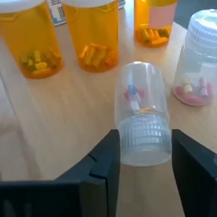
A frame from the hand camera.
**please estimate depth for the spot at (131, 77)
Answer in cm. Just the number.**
12.3

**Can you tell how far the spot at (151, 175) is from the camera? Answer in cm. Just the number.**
11.7

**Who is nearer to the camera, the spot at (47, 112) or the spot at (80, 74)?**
spot at (47, 112)

